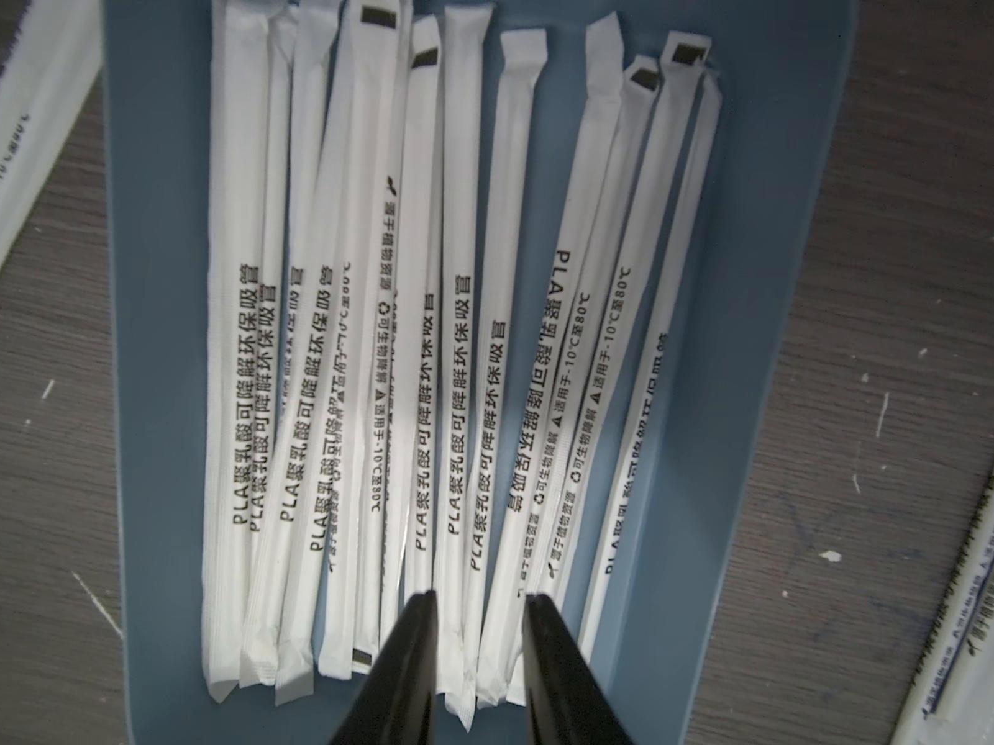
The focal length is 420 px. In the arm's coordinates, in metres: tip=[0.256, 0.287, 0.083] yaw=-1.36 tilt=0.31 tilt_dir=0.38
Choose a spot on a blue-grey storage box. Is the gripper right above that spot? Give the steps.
Blue-grey storage box: at (780, 42)
Where the gripper would land: (504, 492)
Gap right in the picture ≈ 0.076 m
Gap up in the picture ≈ 0.132 m
Picture right, in the arm's axes = (cos(yaw), sin(yaw)) = (cos(-1.36), sin(-1.36)) = (0.209, -0.978)
Picture up, in the arm's axes = (-sin(yaw), cos(yaw)) = (0.978, 0.209)
Move = gap right * picture right + gap up * picture up = 0.076 * (0.209, -0.978) + 0.132 * (0.978, 0.209) = (0.145, -0.047) m
Target = tip + move = (0.256, 0.287) + (0.145, -0.047) = (0.401, 0.240) m
Length of the move = sqrt(0.145^2 + (-0.047)^2) = 0.152 m
Lined up (within 0.02 m)? 0.152 >= 0.02, so no
